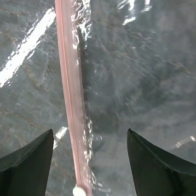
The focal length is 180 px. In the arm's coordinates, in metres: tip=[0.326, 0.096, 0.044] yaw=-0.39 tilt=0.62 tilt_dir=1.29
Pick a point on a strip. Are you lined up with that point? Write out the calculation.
Strip: pixel (71, 106)
Going straight down, the gripper lands at: (92, 124)
Error right in the picture: about -0.021 m
Error up in the picture: about 0.019 m
Picture right, in the arm's axes = (cos(yaw), sin(yaw)) = (cos(-0.39), sin(-0.39)) = (0.925, -0.380)
Picture up, in the arm's axes = (-sin(yaw), cos(yaw)) = (0.380, 0.925)
Move = error right * picture right + error up * picture up = -0.021 * (0.925, -0.380) + 0.019 * (0.380, 0.925) = (-0.012, 0.026) m
Goal = tip + move = (0.326, 0.096) + (-0.012, 0.026) = (0.314, 0.122) m
Distance to move = sqrt((-0.012)^2 + 0.026^2) = 0.029 m
Lined up (within 0.02 m)? 0.029 >= 0.02, so no
